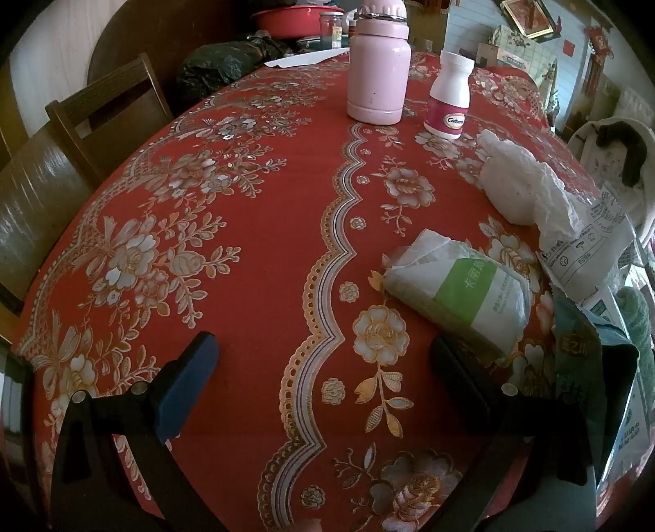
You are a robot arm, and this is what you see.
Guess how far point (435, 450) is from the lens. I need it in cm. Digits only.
8.3
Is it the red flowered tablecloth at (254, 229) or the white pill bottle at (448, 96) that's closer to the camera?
red flowered tablecloth
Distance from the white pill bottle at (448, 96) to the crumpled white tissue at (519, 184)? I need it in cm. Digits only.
14.0
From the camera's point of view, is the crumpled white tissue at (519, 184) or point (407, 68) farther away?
point (407, 68)
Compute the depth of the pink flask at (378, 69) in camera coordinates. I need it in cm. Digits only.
19.9
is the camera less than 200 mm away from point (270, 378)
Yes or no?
yes
